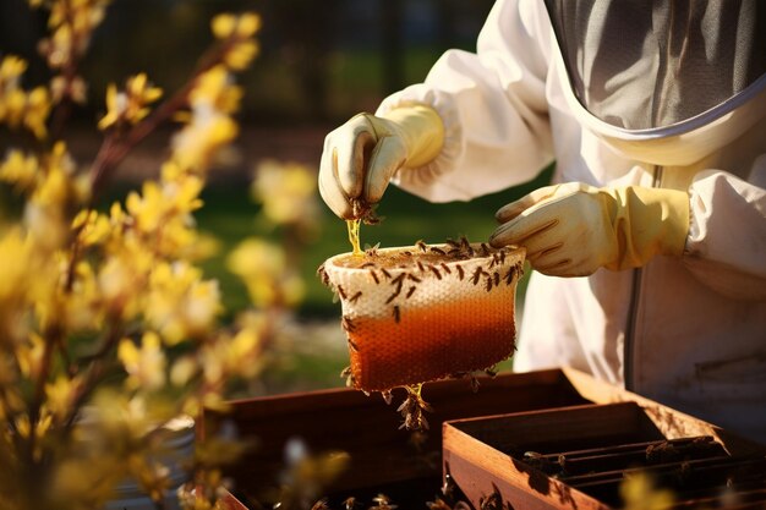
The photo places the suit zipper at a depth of 1.73 meters.
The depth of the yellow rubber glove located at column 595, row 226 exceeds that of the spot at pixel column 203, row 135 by 0.37 meters.
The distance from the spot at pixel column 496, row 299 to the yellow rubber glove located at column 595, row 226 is 0.14 meters.
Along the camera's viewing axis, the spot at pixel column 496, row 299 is 1.51 meters out.
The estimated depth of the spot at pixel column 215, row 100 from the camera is 1.23 meters.
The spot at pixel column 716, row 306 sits 1.69 meters from the camera.
